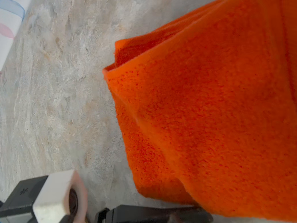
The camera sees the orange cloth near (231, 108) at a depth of 123 mm.
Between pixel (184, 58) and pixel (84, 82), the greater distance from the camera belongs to pixel (84, 82).
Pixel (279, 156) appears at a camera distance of 116 mm.
